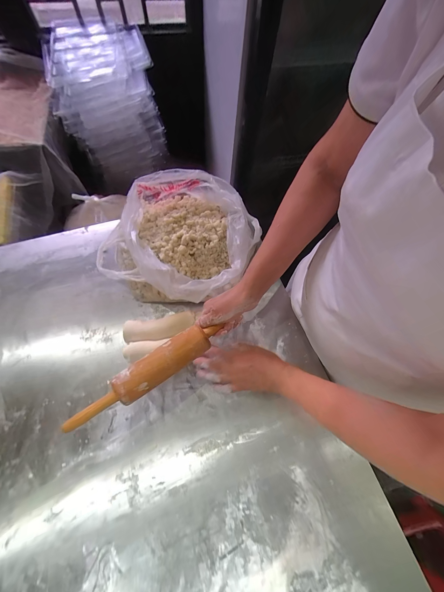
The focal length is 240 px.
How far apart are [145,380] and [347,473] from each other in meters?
0.422

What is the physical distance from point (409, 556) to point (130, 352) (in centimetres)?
62.2

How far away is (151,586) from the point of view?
0.381 meters

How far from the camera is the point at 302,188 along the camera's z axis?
0.361 m

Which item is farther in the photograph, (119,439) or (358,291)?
(119,439)

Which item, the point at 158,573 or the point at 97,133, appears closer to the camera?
the point at 158,573

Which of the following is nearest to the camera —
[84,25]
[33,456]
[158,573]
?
[158,573]

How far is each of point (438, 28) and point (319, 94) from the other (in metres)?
0.656

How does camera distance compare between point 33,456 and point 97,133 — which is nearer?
point 33,456

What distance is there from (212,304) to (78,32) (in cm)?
98.2

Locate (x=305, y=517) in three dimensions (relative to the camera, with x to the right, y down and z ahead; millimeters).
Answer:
(151, 398, 424)

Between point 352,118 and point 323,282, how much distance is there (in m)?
0.212

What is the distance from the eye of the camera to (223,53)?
941 millimetres

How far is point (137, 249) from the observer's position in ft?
1.620

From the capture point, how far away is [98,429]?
0.460 metres

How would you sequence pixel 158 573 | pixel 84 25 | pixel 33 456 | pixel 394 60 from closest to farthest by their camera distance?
1. pixel 394 60
2. pixel 158 573
3. pixel 33 456
4. pixel 84 25

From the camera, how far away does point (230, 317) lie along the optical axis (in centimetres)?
41.7

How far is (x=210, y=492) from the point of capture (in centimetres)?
43.4

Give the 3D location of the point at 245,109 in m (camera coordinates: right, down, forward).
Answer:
(0.057, -0.443, 0.561)

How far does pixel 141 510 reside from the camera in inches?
16.35

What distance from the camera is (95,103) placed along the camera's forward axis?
0.715m

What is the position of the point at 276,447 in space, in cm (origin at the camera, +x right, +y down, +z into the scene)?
(10.6, 29.7, 46.0)

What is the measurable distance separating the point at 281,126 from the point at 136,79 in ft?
1.516
